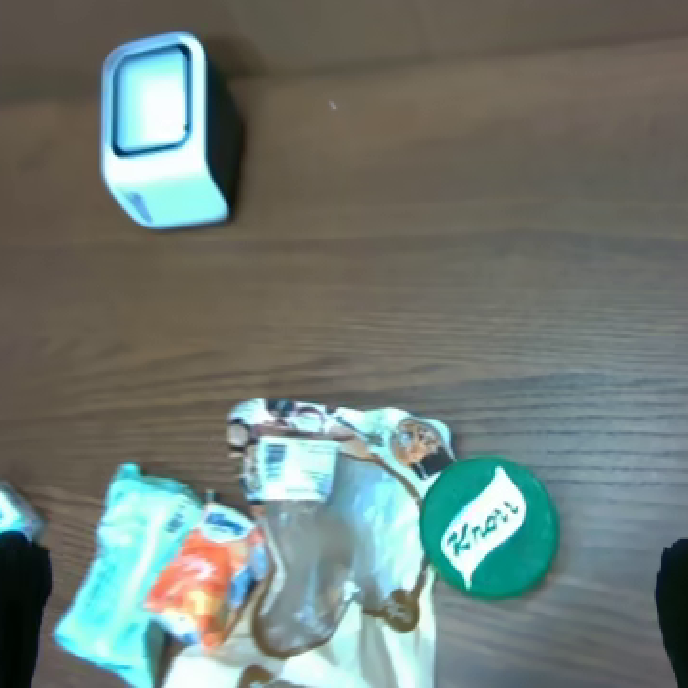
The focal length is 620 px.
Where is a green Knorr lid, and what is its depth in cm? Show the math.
Position in the image: (486, 526)
Opposite edges: (482, 458), (496, 601)
Size in the image = √((496 − 482)² + (601 − 458)²) = 144 px
Physical size ≈ 6.4 cm
Depth = focal length × physical size / size in the image = 620 × 6.4 / 144 = 27.6 cm
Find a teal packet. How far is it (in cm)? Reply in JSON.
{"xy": [138, 557], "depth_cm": 40.4}
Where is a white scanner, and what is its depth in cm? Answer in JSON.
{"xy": [165, 129], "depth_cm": 45.9}
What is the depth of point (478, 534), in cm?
29.0
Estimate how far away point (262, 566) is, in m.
0.380
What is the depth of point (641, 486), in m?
0.355
